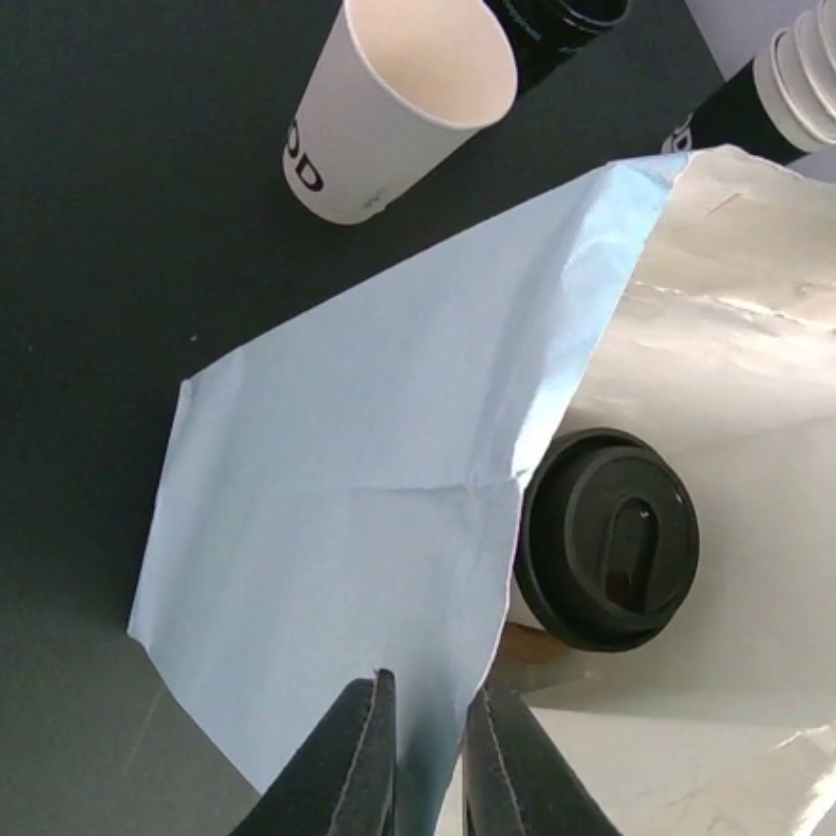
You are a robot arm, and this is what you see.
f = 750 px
The cup at (x=412, y=76) — how far ahead of the fingertips along the approach axis in metres?
=> Moving straight along its axis, the tool tip reaches the level of the cup at (x=412, y=76) after 0.332 meters.
Shift the hand to face the blue paper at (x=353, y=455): how much over and up or down in metres?
=> In the wrist camera view, aligning the jaws with the blue paper takes a move of 0.015 meters to the left and 0.009 meters up.
Determine whether the black lid at (x=609, y=545) is within 0.4 meters of the end-effector fingertips. Return a boolean.
=> True
How far should I advance the hand so its fingertips are level with the blue paper in metres?
=> The along-axis distance from the fingertips to the blue paper works out to 0.059 meters.
From the wrist camera's point of view, how high or low is the cup at (x=412, y=76) relative to the gripper's aim in metres?
=> According to the wrist camera, the cup at (x=412, y=76) sits relative to the claw's center line at 0.084 meters up.
